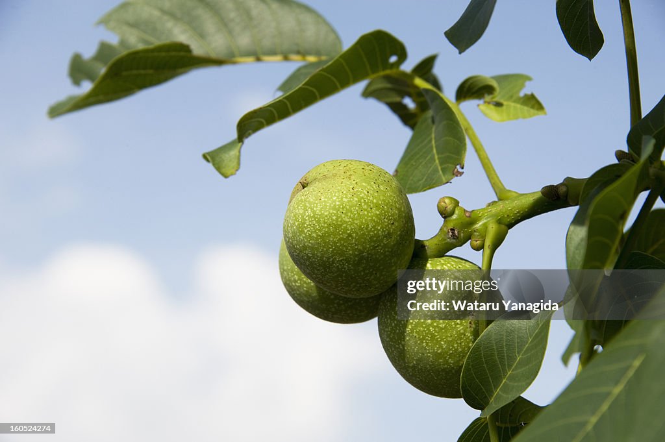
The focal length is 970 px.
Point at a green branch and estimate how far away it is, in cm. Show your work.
Location: (486, 222)
Opposite edges: (416, 245), (582, 183)
Size in the image = √((582 − 416)² + (245 − 183)²) = 177 px
Physical size ≈ 6.0 cm
Depth = focal length × physical size ÷ size in the image = 970 × 6.0 ÷ 177 = 32.9 cm
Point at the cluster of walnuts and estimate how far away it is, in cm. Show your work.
Location: (365, 269)
Opposite edges: (305, 175), (457, 396)
Size in the image = √((457 − 305)² + (396 − 175)²) = 268 px
Physical size ≈ 8.8 cm
Depth = focal length × physical size ÷ size in the image = 970 × 8.8 ÷ 268 = 31.9 cm
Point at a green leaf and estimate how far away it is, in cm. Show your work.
Location: (135, 74)
Opposite edges: (49, 109), (223, 62)
Size in the image = √((223 − 49)² + (109 − 62)²) = 180 px
Physical size ≈ 6.6 cm
Depth = focal length × physical size ÷ size in the image = 970 × 6.6 ÷ 180 = 35.6 cm
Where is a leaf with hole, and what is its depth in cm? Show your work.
Location: (330, 80)
Opposite edges: (238, 132), (400, 41)
Size in the image = √((400 − 238)² + (132 − 41)²) = 186 px
Physical size ≈ 6.9 cm
Depth = focal length × physical size ÷ size in the image = 970 × 6.9 ÷ 186 = 36.0 cm
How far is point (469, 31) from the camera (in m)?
0.324
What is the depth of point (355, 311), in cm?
34.6
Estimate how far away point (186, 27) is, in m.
0.385
